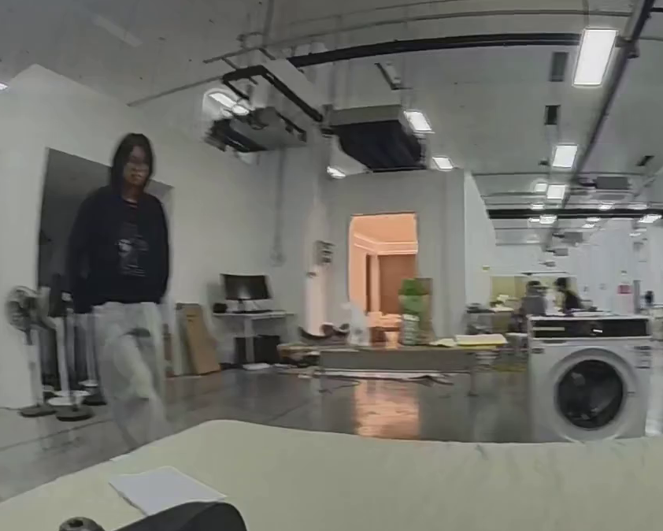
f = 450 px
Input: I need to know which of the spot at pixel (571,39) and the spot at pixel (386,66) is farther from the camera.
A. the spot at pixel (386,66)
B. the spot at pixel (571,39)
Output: A
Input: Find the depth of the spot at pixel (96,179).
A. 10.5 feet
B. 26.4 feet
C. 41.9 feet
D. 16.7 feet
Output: D
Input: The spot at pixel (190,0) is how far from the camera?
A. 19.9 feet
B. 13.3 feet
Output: A
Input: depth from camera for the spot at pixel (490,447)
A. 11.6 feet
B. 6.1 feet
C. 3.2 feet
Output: C
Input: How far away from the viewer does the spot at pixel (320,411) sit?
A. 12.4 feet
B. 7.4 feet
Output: A
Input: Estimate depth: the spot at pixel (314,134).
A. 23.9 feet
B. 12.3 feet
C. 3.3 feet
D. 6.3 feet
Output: A
